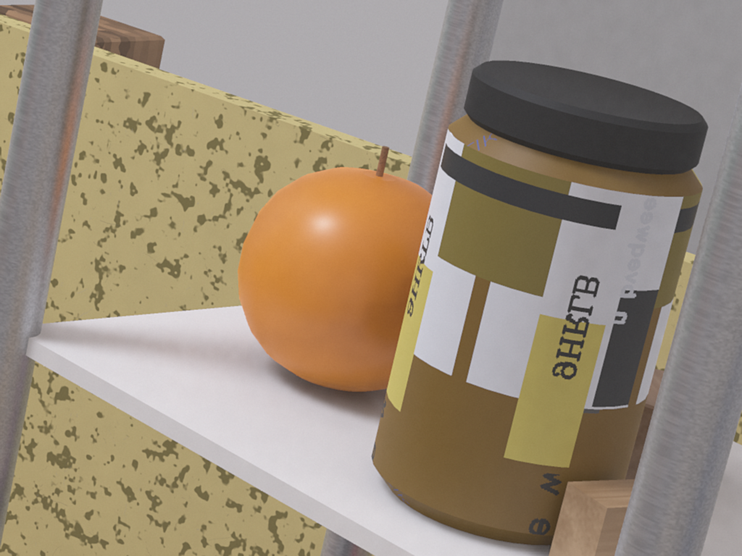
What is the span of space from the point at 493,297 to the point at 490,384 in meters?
0.026

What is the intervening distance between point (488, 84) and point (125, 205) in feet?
1.996

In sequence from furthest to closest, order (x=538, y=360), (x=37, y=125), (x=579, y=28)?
(x=579, y=28), (x=37, y=125), (x=538, y=360)

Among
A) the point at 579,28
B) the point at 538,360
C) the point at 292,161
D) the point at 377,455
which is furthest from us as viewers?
the point at 579,28

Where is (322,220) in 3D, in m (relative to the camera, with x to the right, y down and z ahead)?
(-0.016, -0.019, 0.704)

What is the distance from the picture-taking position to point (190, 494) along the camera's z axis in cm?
120.1

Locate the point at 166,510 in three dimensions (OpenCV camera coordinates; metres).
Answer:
(-0.115, 0.130, 1.211)

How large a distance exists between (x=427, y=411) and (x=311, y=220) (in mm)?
100

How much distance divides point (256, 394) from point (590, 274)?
150 mm

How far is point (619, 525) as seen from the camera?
0.616m

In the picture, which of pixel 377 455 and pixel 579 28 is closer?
pixel 377 455

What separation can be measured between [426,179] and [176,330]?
0.470 ft

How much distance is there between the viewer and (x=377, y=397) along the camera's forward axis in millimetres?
739

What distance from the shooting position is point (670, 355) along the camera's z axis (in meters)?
0.541

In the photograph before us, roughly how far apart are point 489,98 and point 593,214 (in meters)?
0.045

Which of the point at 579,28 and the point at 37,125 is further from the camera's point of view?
the point at 579,28

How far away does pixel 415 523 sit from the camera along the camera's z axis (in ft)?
2.084

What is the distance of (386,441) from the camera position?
0.648 meters

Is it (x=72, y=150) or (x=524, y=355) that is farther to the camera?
(x=72, y=150)

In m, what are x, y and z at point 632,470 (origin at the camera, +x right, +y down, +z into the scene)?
(0.086, 0.063, 0.709)

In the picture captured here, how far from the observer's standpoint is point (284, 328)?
0.709 metres

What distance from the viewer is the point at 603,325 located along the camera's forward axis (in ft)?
2.019

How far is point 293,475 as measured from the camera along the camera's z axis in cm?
65.1
